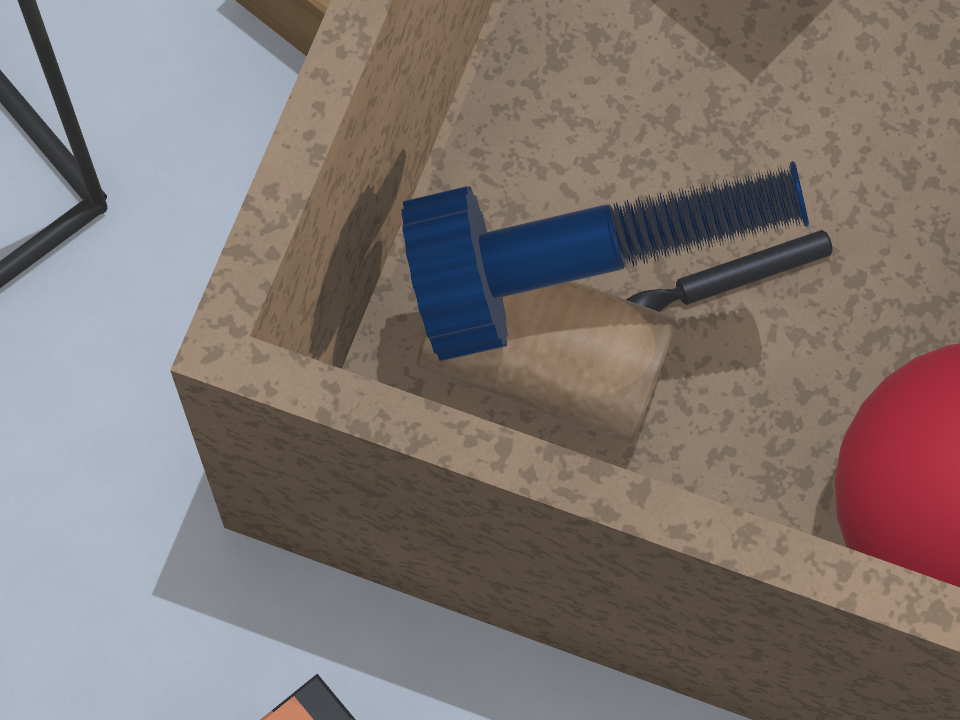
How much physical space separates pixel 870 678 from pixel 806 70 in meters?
0.193

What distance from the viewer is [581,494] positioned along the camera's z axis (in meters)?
0.539

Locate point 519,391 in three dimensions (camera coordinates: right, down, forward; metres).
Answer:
(0.010, 0.008, 0.641)

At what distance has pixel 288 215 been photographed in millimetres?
559

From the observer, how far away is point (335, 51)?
572mm

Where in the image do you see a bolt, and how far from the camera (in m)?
(562, 248), 0.605 m

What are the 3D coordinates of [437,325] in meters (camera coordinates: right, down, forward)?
(-0.010, -0.008, 0.602)

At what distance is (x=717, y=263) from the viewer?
2.234ft

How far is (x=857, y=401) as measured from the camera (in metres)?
0.668

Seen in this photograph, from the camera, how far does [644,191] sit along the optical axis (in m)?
0.688

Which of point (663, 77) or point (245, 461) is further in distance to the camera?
point (663, 77)

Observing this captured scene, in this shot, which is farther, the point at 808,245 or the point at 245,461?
the point at 808,245

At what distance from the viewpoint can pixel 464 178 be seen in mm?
689

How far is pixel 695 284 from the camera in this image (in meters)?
0.672

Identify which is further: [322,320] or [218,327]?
[322,320]

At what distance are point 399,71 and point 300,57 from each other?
3.87 inches

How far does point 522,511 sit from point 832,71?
0.663 feet

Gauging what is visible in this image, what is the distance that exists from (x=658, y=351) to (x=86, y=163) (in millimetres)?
150
